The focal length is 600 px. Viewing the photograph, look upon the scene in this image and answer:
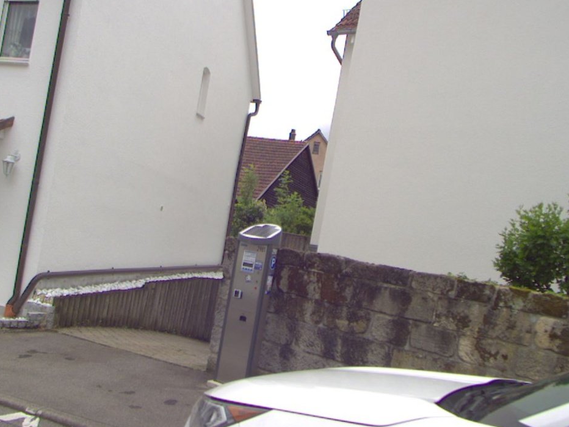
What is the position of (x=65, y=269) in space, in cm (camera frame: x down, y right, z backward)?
(88, -363, -964)

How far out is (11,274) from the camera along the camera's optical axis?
9106 mm

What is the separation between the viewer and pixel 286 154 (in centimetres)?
3173

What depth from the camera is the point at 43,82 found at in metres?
9.34

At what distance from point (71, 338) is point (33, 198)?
2.27m

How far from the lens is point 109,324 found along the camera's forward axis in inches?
389

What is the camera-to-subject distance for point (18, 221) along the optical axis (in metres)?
9.16

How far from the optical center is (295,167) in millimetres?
31856

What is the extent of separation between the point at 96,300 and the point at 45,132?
2645mm

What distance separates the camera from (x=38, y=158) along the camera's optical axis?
9.11 m

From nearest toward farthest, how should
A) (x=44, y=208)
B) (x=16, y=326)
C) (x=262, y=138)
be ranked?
(x=16, y=326)
(x=44, y=208)
(x=262, y=138)

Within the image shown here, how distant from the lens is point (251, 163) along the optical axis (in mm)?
31038

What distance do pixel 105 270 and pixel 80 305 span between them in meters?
1.68

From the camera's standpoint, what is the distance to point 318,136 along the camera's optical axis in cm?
4338

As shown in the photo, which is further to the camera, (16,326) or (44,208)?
(44,208)

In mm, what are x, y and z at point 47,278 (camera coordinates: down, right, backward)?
(961, -3670, -8988)

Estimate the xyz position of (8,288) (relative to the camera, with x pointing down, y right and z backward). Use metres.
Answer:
(1.14, -4.34, -9.08)

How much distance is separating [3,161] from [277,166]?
2174cm

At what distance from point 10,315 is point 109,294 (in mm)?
1611

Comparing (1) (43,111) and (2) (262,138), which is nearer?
(1) (43,111)

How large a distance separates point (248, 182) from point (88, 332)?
59.0 feet

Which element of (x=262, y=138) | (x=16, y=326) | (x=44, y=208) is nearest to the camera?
(x=16, y=326)

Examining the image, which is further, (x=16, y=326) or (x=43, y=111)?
(x=43, y=111)
